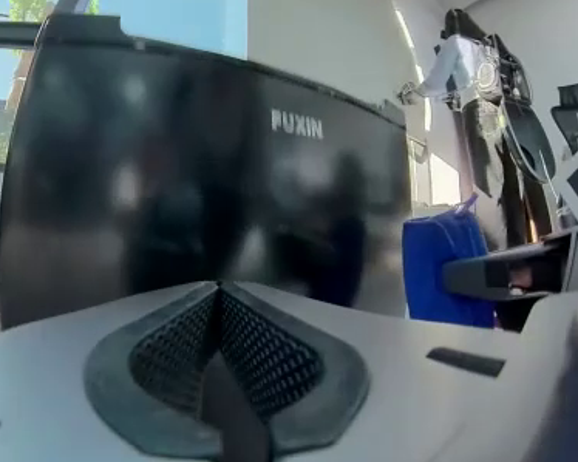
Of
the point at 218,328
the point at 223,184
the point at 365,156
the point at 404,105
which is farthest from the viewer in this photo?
the point at 404,105

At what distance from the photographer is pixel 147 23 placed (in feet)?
2.116

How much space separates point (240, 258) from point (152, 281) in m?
0.059

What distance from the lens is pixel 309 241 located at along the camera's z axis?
0.193 metres

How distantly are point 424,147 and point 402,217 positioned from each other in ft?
6.758

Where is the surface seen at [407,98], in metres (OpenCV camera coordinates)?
(1.045, -1.018, 1.743)

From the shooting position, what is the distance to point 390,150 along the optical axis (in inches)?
10.15

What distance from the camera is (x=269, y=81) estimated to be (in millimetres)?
153

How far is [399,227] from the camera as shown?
28.0 cm

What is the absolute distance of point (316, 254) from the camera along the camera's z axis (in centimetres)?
19.9

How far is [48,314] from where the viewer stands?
0.095 meters

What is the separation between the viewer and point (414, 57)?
1.893 m

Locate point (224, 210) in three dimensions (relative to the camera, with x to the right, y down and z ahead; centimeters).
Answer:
(-4.1, -1.2, 14.8)

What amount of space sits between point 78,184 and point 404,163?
0.325m

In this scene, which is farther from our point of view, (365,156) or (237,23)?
(237,23)

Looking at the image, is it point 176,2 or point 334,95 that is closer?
point 334,95

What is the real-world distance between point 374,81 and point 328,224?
1.750 m

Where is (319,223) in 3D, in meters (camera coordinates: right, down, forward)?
(0.024, -0.006, 0.197)

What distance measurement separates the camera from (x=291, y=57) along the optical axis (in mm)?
1050

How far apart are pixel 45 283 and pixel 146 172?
3.67 inches

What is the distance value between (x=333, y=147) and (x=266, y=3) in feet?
4.543

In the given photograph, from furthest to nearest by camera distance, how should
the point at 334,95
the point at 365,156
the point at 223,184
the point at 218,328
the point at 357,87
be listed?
the point at 357,87
the point at 365,156
the point at 334,95
the point at 223,184
the point at 218,328
